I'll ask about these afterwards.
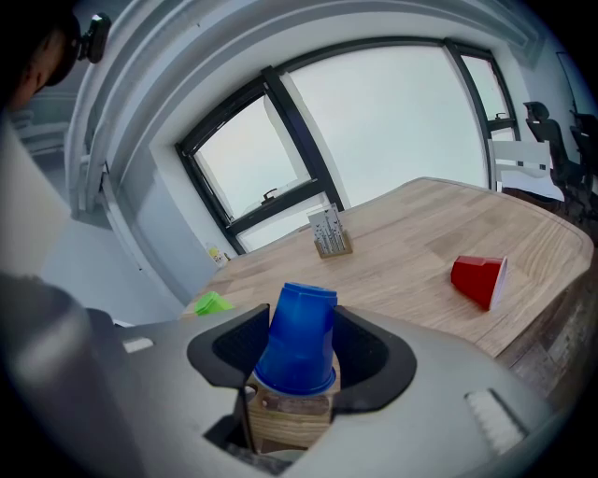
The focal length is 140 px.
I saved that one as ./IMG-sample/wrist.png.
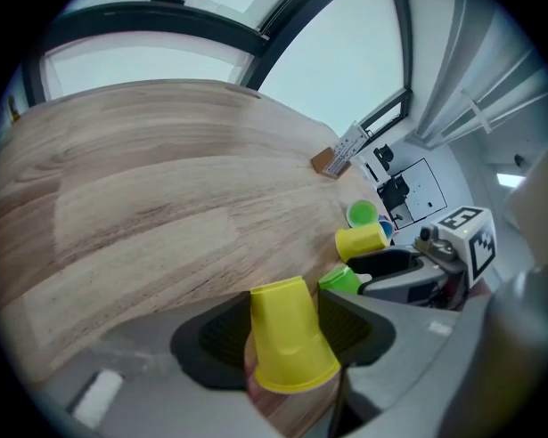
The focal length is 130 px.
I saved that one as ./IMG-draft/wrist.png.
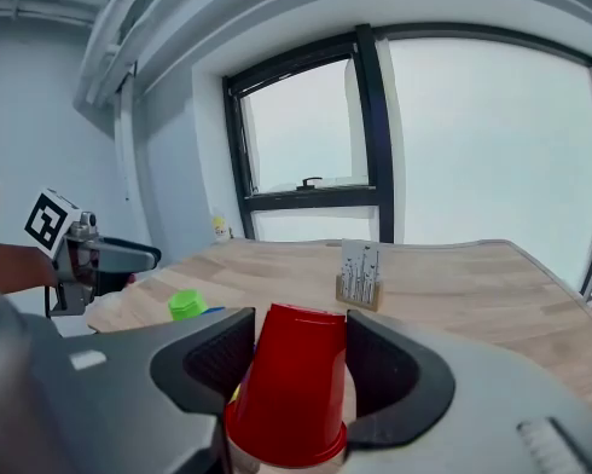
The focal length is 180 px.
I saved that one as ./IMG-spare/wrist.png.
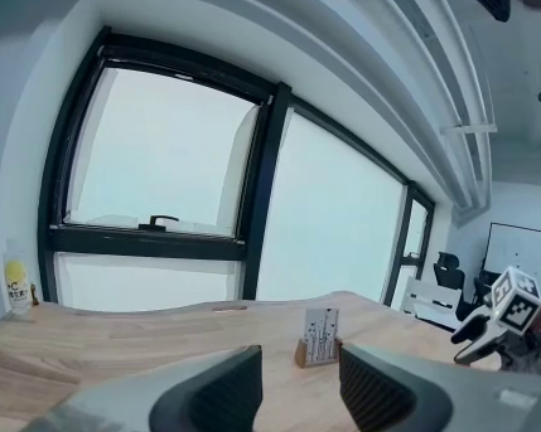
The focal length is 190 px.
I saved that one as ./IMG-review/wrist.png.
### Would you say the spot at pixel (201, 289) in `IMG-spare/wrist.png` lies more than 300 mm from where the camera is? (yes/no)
yes

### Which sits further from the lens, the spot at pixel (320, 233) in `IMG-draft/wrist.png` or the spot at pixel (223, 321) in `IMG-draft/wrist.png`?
spot at pixel (320, 233) in `IMG-draft/wrist.png`

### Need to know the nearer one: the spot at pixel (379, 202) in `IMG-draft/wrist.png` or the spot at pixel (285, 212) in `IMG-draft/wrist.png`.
spot at pixel (285, 212) in `IMG-draft/wrist.png`

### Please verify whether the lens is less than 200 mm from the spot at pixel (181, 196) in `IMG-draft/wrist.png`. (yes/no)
yes

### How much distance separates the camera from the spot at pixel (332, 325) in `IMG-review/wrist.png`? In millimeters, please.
372

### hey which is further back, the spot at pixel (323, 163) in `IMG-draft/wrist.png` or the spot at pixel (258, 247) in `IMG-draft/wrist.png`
spot at pixel (323, 163) in `IMG-draft/wrist.png`

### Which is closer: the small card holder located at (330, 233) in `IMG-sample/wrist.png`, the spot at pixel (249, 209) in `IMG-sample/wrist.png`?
small card holder located at (330, 233) in `IMG-sample/wrist.png`

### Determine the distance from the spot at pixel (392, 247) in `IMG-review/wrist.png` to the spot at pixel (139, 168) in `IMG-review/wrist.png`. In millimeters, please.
2119

